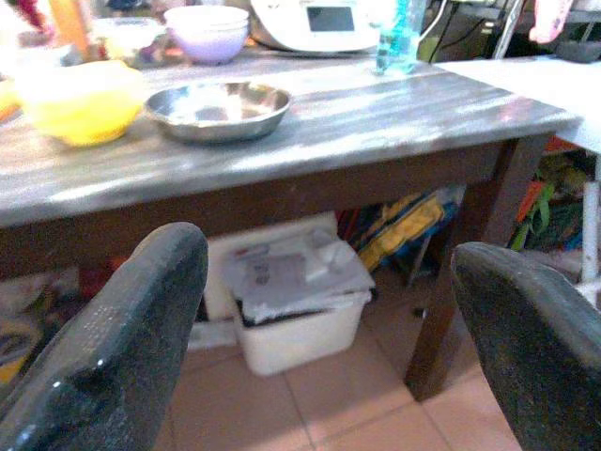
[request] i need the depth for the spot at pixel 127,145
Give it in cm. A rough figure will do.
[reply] Around 38 cm.
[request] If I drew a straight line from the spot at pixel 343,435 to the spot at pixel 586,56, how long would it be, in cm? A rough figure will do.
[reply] Approximately 96 cm.
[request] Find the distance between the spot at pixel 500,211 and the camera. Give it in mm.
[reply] About 578 mm from the camera.
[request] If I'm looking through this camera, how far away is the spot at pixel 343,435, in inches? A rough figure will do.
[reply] I'd say 33 in.
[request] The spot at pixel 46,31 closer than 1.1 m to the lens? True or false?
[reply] true
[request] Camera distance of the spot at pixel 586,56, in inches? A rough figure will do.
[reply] The spot at pixel 586,56 sits about 31 in away.
